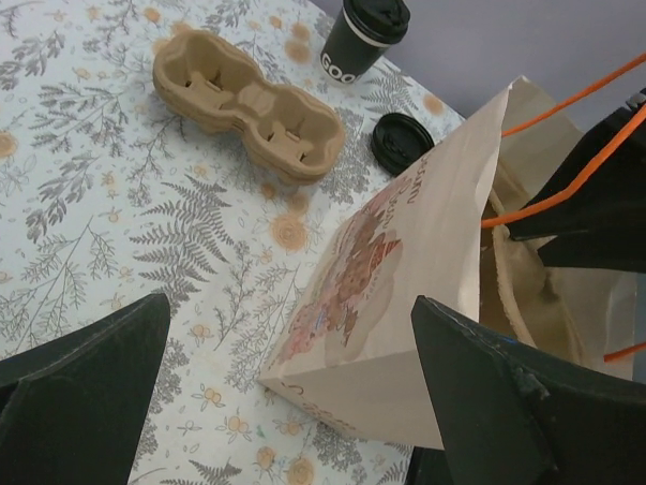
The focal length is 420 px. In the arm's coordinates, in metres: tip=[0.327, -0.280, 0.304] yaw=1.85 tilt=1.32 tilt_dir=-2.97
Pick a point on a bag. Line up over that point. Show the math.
Bag: at (344, 361)
Where the gripper would land: (175, 387)
Offset right in the picture ≈ 0.075 m
Offset up in the picture ≈ 0.001 m
Picture right, in the arm's axes = (cos(yaw), sin(yaw)) = (cos(1.85), sin(1.85)) = (-0.276, 0.961)
Picture up, in the arm's axes = (-sin(yaw), cos(yaw)) = (-0.961, -0.276)
Move = offset right × picture right + offset up × picture up = 0.075 × (-0.276, 0.961) + 0.001 × (-0.961, -0.276) = (-0.022, 0.072) m
New position = tip + move = (0.327, -0.280) + (-0.022, 0.072) = (0.305, -0.208) m
Distance to move = √((-0.022)² + 0.072²) = 0.075 m
Lined up before the move (within 0.02 m)? 0.075 ≥ 0.02, so no
